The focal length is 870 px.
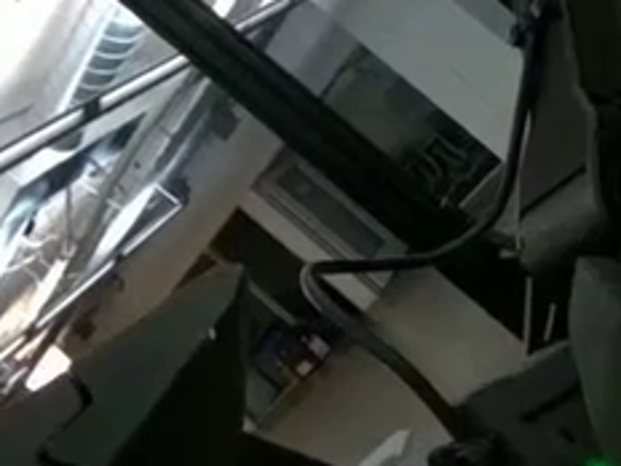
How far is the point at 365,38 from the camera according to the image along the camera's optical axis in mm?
5203

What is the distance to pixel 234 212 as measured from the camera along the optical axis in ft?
16.609

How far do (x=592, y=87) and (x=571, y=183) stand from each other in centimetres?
4.3

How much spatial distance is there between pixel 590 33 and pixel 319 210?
15.083 ft

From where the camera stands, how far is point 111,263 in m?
5.158

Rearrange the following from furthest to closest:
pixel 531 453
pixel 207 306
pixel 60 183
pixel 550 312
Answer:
pixel 60 183 > pixel 550 312 > pixel 531 453 > pixel 207 306

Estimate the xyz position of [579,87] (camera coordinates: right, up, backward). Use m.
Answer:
(0.111, 0.060, -0.349)

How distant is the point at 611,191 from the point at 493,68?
491.8 centimetres

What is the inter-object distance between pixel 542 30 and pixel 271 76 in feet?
1.059

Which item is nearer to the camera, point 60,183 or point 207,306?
point 207,306

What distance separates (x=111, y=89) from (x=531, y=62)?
4.672 metres

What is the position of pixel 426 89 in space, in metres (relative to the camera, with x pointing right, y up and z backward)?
(0.701, 0.869, -5.137)

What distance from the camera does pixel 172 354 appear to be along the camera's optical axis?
7.9 cm

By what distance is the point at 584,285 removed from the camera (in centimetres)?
10.3

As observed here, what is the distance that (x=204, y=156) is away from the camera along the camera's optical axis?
503.8 centimetres

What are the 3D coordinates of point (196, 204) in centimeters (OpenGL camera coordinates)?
(-66.5, 17.6, -508.6)

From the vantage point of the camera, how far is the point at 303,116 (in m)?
0.672

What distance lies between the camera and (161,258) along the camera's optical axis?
5.165 m

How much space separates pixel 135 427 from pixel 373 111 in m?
5.276

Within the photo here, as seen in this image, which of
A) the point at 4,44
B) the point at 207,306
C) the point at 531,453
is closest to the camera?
the point at 207,306

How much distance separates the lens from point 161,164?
509.0cm

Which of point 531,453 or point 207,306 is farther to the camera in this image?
point 531,453

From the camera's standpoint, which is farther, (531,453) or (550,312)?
(550,312)
